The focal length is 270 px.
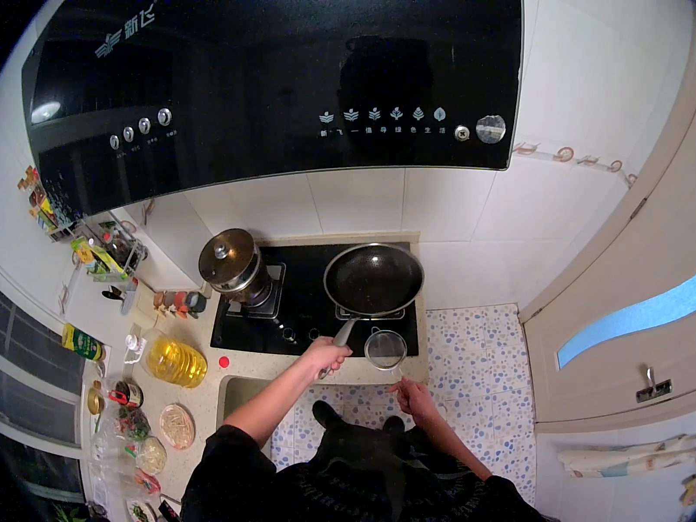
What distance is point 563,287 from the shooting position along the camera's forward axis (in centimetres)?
106.9

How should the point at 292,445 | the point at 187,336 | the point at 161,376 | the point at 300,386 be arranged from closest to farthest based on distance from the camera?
the point at 300,386 < the point at 161,376 < the point at 187,336 < the point at 292,445

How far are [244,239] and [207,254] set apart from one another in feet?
0.478

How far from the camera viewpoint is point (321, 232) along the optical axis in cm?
103.4

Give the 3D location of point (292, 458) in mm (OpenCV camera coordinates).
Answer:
(-351, 1157, 1238)

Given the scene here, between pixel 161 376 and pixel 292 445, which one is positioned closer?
pixel 161 376

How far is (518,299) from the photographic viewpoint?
1.588 meters

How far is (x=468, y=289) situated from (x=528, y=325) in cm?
51.4

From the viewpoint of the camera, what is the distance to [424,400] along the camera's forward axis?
1.702ft

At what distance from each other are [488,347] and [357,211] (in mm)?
1273

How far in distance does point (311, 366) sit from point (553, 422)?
5.270 ft

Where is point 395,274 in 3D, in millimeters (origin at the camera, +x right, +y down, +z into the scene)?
(147, 43, 828)

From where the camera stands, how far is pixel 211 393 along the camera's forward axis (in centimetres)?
80.0

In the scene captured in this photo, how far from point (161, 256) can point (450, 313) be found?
1.672 metres

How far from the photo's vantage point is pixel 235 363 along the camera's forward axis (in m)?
0.862

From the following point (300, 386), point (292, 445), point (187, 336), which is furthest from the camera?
point (292, 445)

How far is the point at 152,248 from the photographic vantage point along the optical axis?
30.13 inches

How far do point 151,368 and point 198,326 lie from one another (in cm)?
28.3

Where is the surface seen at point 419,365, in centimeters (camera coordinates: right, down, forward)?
(22.7, 34.0, 80.4)

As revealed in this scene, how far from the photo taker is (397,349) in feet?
1.962

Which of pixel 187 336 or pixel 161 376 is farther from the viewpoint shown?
pixel 187 336

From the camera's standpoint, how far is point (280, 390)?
47.1 centimetres
